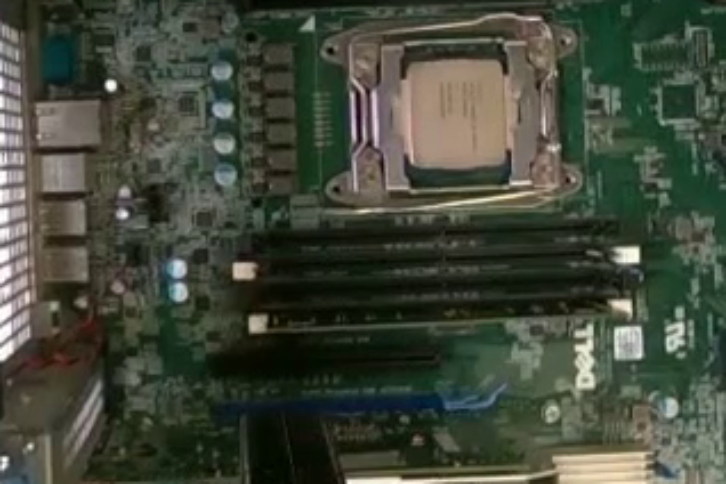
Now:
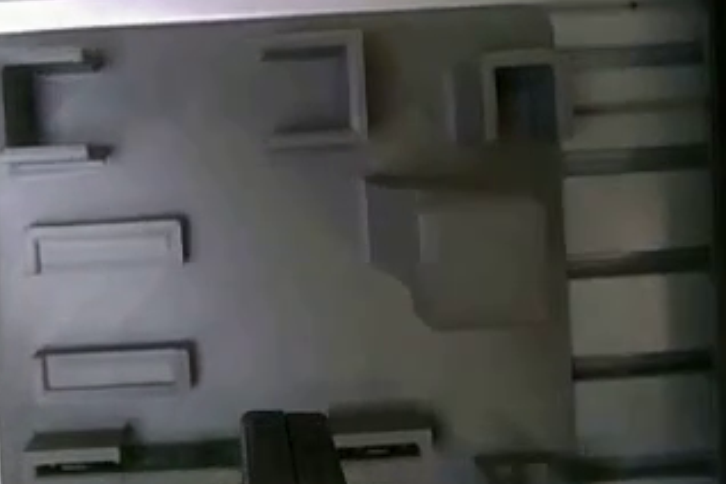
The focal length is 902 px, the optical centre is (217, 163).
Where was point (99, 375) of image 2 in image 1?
out of view
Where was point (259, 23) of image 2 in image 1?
out of view
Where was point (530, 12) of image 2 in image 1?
out of view
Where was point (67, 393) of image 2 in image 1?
out of view
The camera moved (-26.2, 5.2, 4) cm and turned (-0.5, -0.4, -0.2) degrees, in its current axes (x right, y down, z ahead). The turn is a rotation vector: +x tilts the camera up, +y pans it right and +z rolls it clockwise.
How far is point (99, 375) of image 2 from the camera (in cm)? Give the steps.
Same point in image 1: out of view, so can't triangulate
Depth ≈ 33.0 cm
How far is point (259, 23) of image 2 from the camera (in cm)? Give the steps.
Same point in image 1: out of view, so can't triangulate
Depth ≈ 33.9 cm
